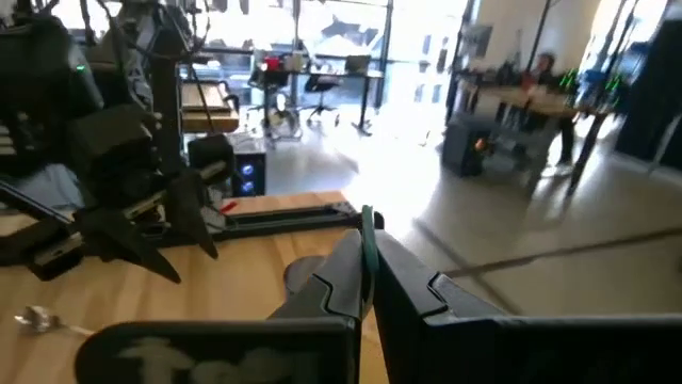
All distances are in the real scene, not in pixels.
distance from the spot at pixel <513, 48> to the spot at pixel <160, 335> is roughly 4.44m
distance from the spot at pixel <499, 254> to the spot at pixel <478, 91> is roughly 1.93m
distance from the spot at pixel <294, 20> to the spot at pixel <409, 44> is roughly 1.52m
